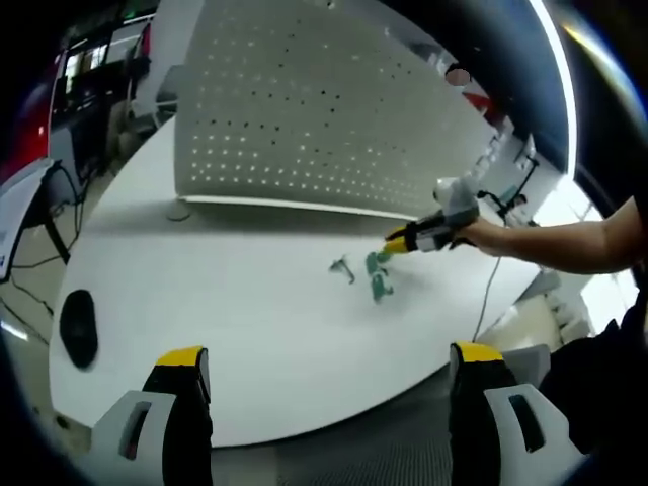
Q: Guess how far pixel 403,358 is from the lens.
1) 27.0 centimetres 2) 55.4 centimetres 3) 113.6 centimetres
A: 1)
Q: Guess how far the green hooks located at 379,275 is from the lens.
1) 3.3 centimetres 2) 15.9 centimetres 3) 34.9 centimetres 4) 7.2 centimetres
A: 3)
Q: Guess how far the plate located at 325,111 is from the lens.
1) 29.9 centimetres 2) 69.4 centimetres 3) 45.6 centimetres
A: 1)
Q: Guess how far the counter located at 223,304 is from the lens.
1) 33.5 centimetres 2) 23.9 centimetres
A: 2)
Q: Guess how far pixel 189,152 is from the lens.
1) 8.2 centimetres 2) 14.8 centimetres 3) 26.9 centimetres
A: 3)
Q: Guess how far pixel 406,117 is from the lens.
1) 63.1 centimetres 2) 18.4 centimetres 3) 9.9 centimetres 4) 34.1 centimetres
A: 4)
